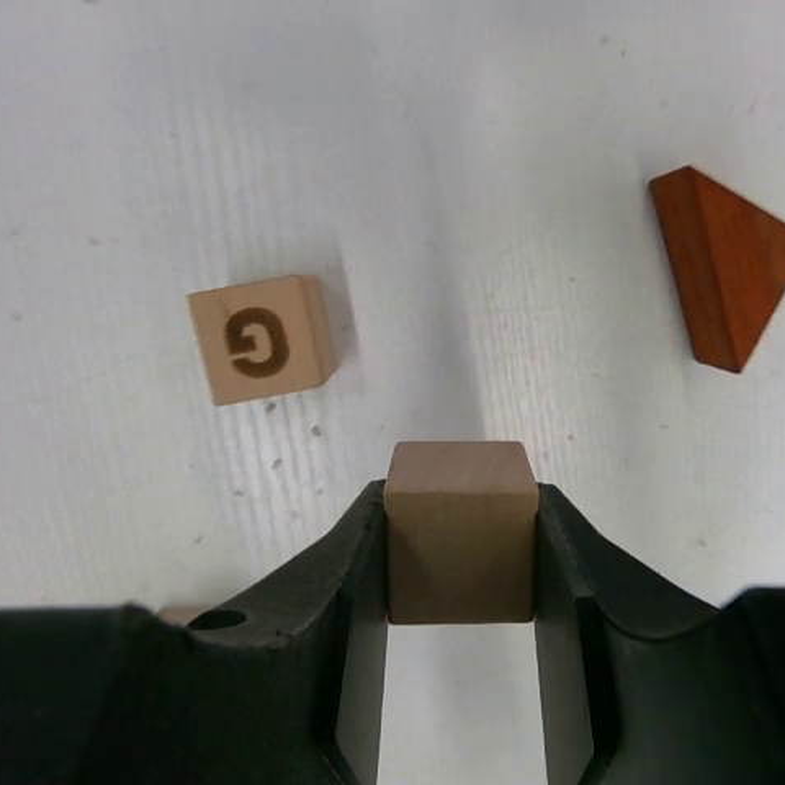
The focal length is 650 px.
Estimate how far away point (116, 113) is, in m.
0.178
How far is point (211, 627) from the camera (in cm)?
6.9
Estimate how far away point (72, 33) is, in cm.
17.4
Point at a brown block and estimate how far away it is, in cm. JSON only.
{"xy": [462, 499], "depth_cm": 12.1}
